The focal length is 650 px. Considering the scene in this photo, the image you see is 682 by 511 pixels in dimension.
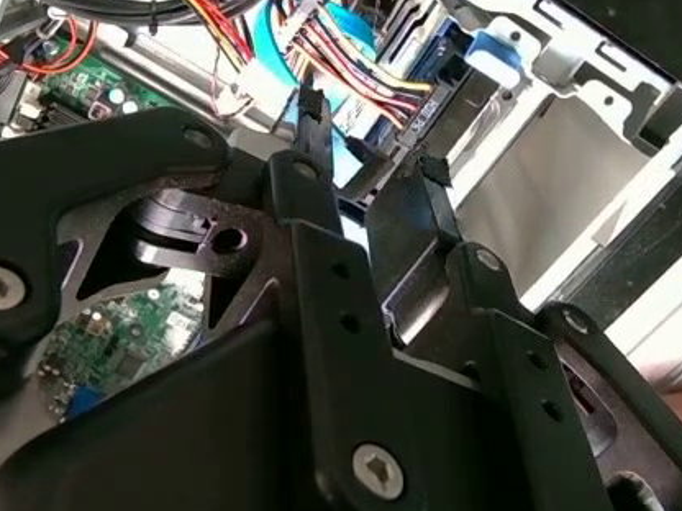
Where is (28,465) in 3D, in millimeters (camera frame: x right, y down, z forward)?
(-27, 18, 57)

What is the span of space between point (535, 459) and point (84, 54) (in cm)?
32.7

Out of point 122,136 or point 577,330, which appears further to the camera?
point 577,330

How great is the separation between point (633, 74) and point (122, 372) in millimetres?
389

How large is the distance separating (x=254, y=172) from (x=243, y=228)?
0.01m

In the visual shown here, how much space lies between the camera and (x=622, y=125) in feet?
0.67

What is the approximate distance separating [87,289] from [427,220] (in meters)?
0.07

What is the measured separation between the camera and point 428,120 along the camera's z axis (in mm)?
213

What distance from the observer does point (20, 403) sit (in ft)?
0.23

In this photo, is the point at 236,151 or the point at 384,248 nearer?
the point at 236,151

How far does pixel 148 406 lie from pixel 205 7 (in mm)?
251

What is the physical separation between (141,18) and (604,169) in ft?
0.69

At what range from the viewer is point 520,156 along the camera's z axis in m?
0.35

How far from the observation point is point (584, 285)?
218 mm

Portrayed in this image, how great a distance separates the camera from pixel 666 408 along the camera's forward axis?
0.357ft

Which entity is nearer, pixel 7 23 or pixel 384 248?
pixel 384 248

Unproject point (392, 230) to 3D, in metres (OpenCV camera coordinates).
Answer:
(0.011, -0.006, 0.146)

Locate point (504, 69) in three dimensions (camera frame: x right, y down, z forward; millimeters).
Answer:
(49, -56, 194)

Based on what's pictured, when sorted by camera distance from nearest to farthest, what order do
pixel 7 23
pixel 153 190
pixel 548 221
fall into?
pixel 153 190, pixel 548 221, pixel 7 23

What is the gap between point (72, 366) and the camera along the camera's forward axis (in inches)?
18.04

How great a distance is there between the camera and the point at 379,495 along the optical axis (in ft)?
0.21

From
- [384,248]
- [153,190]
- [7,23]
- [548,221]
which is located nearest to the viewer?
[153,190]

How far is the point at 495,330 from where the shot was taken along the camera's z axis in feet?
0.32
